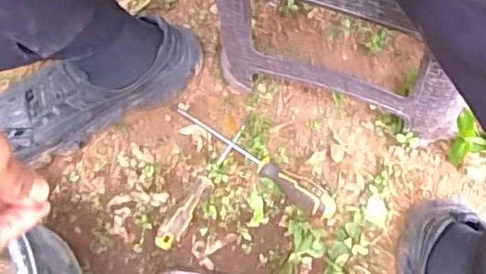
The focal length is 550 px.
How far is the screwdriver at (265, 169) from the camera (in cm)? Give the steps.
Edge pixels: (173, 108), (336, 206)
Actual span parallel to the image plane ≈ 24.1 cm
Span in pixels = sqrt((336 - 173)^2 + (206 - 108)^2) = 190 px
Distance from the camera = focal length * actual span / span in pixels = 550 * 24.1 / 190 = 69.8 cm
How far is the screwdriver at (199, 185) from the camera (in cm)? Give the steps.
Edge pixels: (244, 127), (157, 247)
Actual span parallel to the image plane ≈ 18.6 cm
Span in pixels = sqrt((244 - 157)^2 + (247 - 127)^2) = 148 px
Distance from the camera = focal length * actual span / span in pixels = 550 * 18.6 / 148 = 69.1 cm
